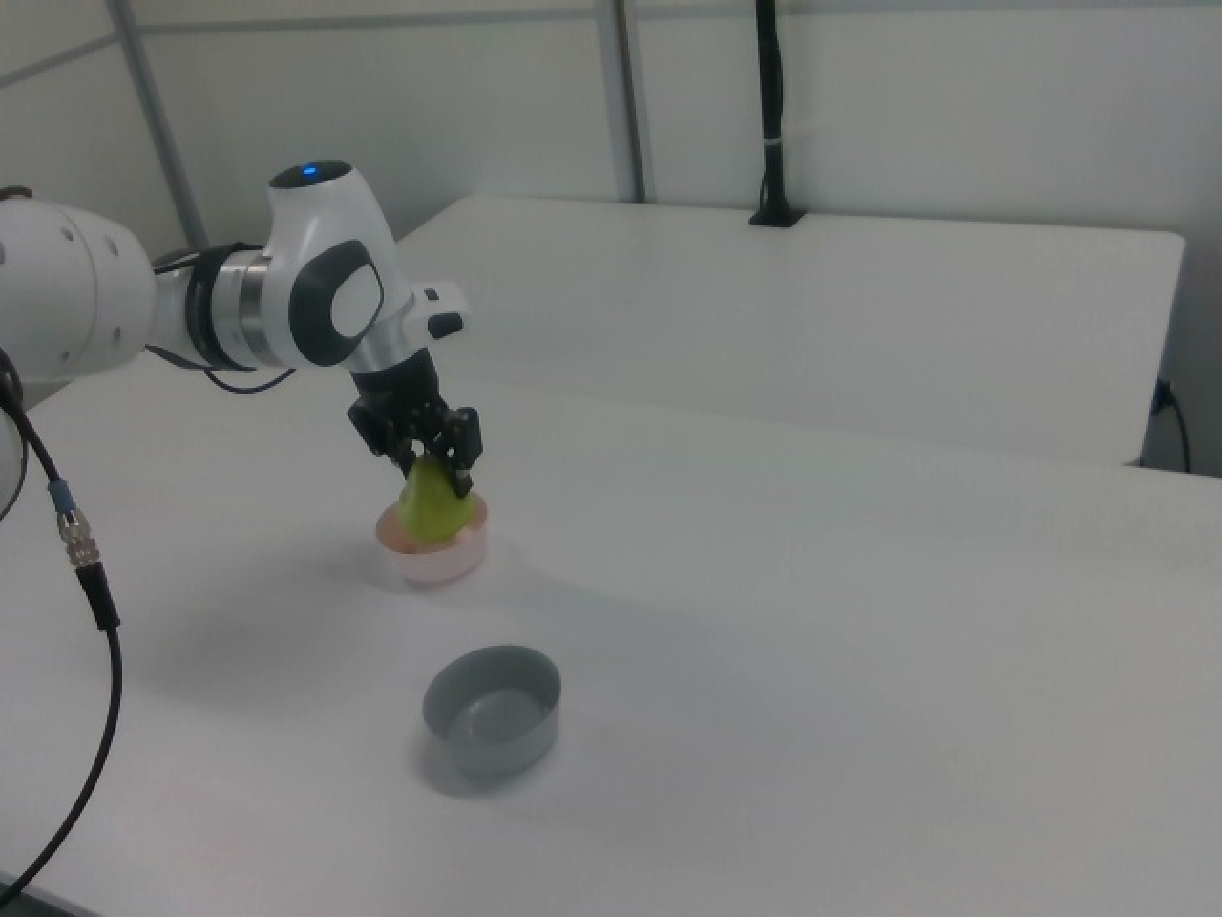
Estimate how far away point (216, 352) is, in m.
0.941
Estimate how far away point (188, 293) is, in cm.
92.9
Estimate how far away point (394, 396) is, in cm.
106.6
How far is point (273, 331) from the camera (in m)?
0.906
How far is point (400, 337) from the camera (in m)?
1.030
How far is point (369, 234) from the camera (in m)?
0.974
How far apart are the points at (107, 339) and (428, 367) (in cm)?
40.0
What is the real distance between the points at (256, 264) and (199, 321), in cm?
6.6
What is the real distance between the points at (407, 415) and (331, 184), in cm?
25.2
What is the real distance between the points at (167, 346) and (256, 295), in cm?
9.5
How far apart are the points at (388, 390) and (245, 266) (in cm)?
18.8
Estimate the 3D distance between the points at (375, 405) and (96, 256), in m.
0.403
